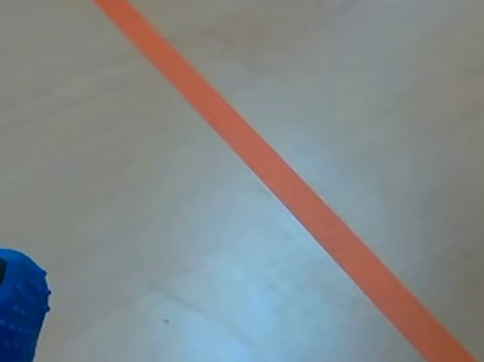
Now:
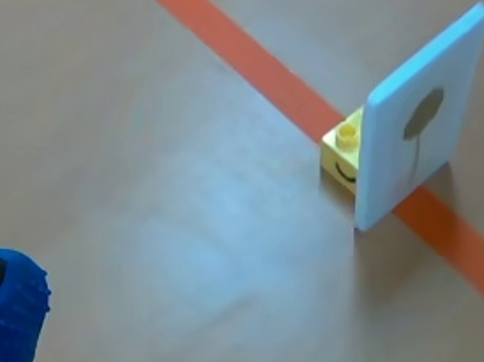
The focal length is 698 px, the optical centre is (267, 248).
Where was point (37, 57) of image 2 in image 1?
[105, 163]
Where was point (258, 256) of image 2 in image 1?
[277, 356]
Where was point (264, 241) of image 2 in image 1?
[283, 342]
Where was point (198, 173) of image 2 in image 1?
[232, 278]
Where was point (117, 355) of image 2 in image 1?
out of view
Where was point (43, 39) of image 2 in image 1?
[112, 149]
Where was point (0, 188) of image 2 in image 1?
[60, 271]
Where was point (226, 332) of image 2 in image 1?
out of view
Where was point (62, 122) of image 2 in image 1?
[120, 221]
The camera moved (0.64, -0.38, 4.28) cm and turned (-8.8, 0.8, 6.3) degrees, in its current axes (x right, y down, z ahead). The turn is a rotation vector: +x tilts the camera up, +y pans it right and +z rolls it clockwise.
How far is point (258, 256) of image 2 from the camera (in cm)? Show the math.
In image 1: (277, 356)
Lens distortion: small
Without the rotation = (277, 356) rotated by (8.8, -0.8, -6.3) degrees = (273, 247)
Shift in x = 273 - 258 = 15 px
Pixels from centre = 273 - 267 = 6 px
Depth = (focal length * move right - pixels from centre * move ahead) / shift = (698 * 0.64 - 6 * 4.28) / 15 = (446.72 - 25.68) / 15 = 421.04 / 15 = 28.1 cm
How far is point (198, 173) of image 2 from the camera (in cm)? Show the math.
In image 1: (232, 278)
Lens distortion: small
Without the rotation = (232, 278) rotated by (8.8, -0.8, -6.3) degrees = (220, 175)
Shift in x = 220 - 198 = 22 px
Pixels from centre = 220 - 267 = -47 px
Depth = (focal length * move right - pixels from centre * move ahead) / shift = (698 * 0.64 - (-47) * 4.28) / 22 = (446.72 - (-201.16)) / 22 = 647.88 / 22 = 29.4 cm
